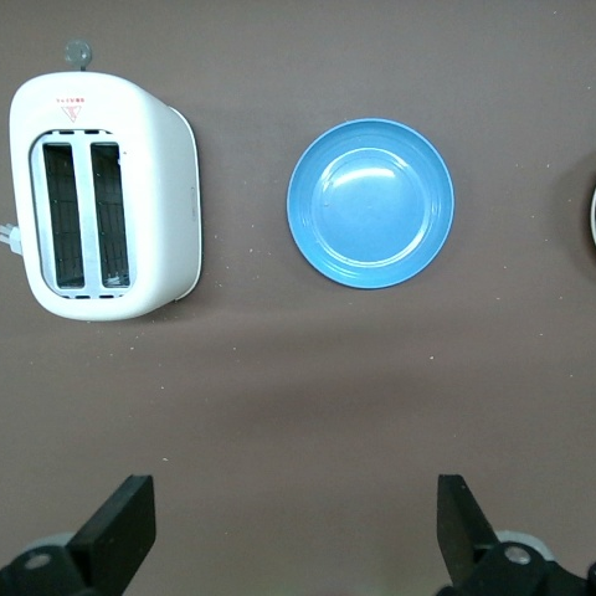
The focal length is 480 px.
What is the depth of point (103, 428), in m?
0.63
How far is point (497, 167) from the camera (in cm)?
59.0
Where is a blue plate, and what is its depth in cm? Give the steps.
Pixel: (369, 189)
Endpoints: (370, 119), (370, 287)
Apparent size = 287 - 119 = 168 px
Real size ~ 19.6 cm
Distance = focal length * real size / apparent size = 480 * 19.6 / 168 = 56.0 cm
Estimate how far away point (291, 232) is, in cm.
59.5
